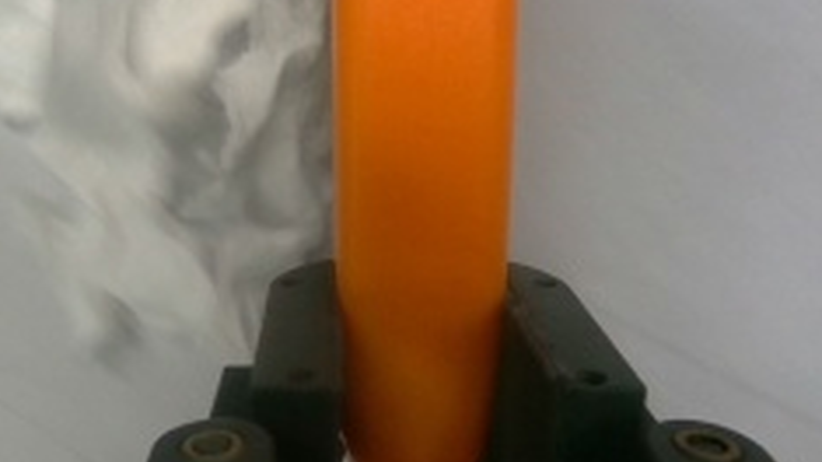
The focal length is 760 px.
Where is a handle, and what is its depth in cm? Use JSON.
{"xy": [428, 180], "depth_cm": 9.0}
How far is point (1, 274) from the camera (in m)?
0.192
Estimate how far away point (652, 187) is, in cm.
15.3
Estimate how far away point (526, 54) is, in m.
0.157
